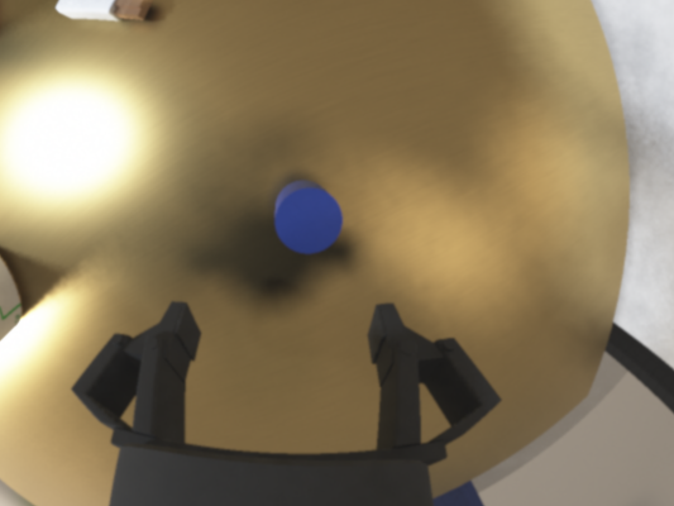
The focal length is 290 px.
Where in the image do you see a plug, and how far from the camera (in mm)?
(104, 4), 63 mm

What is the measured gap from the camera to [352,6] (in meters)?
0.100

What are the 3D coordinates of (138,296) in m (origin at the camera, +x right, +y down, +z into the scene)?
(-0.104, 0.024, 0.128)

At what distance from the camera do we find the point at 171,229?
120 millimetres

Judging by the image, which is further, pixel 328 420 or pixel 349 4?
pixel 328 420

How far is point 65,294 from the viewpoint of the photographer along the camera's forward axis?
117mm

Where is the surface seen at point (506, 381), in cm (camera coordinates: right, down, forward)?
(15.5, 11.5, 21.8)

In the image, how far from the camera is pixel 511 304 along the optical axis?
18.1 centimetres

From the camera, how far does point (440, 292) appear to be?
0.162 metres

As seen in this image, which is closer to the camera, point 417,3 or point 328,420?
point 417,3

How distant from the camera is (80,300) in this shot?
121 millimetres

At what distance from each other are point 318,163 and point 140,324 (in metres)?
0.128

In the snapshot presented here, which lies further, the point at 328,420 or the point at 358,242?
the point at 328,420

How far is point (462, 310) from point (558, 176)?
0.369ft

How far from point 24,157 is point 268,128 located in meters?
0.142

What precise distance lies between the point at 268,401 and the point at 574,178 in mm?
261

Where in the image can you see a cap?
[307,216]

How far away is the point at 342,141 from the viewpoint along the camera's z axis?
0.122 meters

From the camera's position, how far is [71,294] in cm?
11.8
